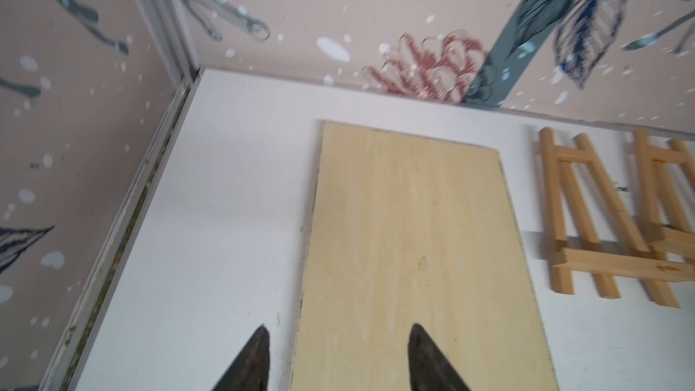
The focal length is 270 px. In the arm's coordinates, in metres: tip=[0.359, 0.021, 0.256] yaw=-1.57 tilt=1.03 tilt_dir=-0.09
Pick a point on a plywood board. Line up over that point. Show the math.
Plywood board: at (415, 255)
Spot straight below the gripper: (307, 354)
Offset right in the image: about 0.133 m
Offset up in the image: about 0.103 m
Image right, in the arm's axes = (cos(yaw), sin(yaw)) = (cos(-1.57), sin(-1.57)) = (0.001, -1.000)
Image up, in the arm's axes = (-sin(yaw), cos(yaw)) = (1.000, 0.001)
Move = offset right * image right + offset up * image up = 0.133 * (0.001, -1.000) + 0.103 * (1.000, 0.001) = (0.103, -0.133) m
New position = tip + move = (0.359, 0.021) + (0.103, -0.133) = (0.462, -0.112) m
Length of the move = sqrt(0.103^2 + (-0.133)^2) = 0.168 m
Lined up already (within 0.02 m)? 0.168 >= 0.02, so no
